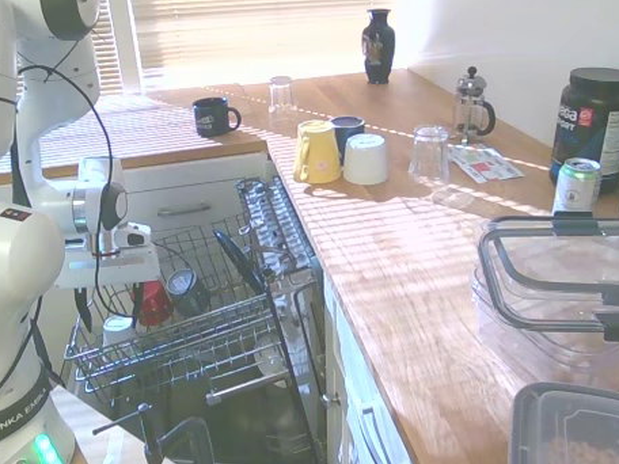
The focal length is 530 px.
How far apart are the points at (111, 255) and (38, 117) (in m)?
0.334
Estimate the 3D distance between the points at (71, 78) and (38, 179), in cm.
22.4
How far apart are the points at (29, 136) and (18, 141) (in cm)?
2.3
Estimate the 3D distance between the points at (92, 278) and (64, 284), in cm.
5.3
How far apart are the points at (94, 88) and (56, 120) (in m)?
0.074
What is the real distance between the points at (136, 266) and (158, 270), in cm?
4.3
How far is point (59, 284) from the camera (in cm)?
101.9
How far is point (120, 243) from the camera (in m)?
1.012
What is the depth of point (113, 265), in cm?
103.5
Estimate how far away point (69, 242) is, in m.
1.025
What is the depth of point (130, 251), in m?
1.030
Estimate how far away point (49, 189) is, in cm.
90.4
